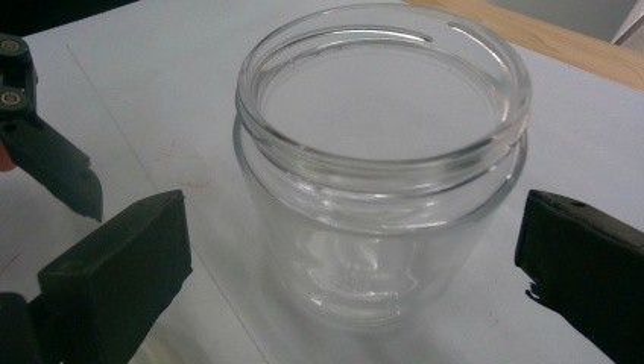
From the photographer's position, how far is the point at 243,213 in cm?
18.7

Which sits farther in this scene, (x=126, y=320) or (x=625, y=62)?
(x=625, y=62)

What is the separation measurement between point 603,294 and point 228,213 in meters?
0.164

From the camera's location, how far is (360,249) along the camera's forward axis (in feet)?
0.538

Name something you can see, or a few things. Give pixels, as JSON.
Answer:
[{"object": "clear glass jar", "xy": [378, 163]}]

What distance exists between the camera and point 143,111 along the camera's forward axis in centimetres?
25.1

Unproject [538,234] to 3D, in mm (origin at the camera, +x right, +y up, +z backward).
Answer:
(52, -13, -79)

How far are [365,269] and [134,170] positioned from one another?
0.159 meters

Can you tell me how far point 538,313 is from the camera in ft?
0.473

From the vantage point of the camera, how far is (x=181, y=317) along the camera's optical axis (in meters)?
0.152

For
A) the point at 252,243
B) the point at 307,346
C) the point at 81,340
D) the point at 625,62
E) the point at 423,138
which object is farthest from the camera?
the point at 625,62

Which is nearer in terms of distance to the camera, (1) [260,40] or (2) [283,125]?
(2) [283,125]

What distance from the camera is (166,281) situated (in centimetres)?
7.3

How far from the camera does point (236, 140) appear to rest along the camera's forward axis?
0.223 m

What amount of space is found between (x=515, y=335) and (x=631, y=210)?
101 millimetres

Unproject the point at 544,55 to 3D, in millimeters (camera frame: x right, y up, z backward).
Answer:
(181, 103, -265)

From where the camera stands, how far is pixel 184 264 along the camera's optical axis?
0.080 metres

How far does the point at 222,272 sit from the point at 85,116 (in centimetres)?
18.3
